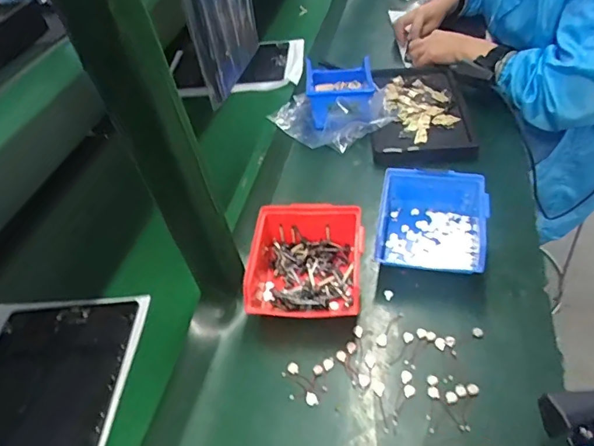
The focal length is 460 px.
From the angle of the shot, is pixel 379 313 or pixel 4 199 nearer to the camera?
pixel 379 313

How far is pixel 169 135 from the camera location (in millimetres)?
386

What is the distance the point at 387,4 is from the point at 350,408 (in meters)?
0.998

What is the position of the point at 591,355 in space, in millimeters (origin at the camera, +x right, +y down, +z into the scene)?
(716, 322, 1071)

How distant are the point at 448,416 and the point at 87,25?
43.1cm

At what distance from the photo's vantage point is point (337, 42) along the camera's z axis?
4.575 ft

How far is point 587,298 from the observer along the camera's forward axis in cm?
117.4

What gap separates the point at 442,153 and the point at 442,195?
0.352ft

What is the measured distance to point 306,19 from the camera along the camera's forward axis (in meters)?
1.276

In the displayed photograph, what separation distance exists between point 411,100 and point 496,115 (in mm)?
141

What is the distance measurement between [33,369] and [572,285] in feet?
4.066

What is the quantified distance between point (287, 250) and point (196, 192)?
0.555ft

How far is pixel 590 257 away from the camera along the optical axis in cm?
123.4

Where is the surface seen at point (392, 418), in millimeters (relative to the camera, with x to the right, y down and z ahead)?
(90, 184, 432)

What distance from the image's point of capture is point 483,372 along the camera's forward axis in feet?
1.453

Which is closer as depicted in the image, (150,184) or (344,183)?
(150,184)

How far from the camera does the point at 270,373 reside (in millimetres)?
479

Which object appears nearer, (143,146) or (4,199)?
(143,146)

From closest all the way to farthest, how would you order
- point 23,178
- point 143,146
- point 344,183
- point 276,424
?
point 143,146 → point 276,424 → point 344,183 → point 23,178

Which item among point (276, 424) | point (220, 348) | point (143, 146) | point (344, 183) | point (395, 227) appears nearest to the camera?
point (143, 146)

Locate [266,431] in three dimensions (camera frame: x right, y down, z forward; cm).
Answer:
(-2.8, 19.5, 43.9)

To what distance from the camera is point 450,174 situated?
21.89 inches

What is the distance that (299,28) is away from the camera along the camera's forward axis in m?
1.303
